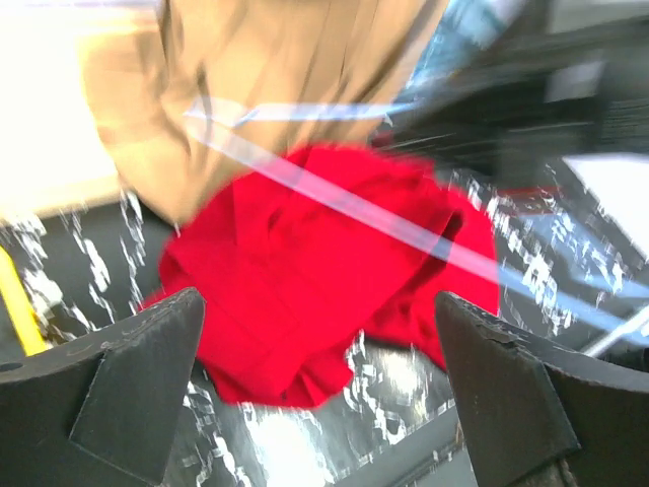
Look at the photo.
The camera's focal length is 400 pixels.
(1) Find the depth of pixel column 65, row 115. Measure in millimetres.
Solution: 476 mm
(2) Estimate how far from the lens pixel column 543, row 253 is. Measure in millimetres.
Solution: 620 mm
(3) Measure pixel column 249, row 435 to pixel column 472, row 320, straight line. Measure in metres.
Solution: 0.340 m
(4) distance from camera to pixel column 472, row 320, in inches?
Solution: 4.4 in
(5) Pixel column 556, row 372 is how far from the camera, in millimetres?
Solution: 74 mm
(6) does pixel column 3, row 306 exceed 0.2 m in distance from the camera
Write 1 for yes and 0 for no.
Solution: 1
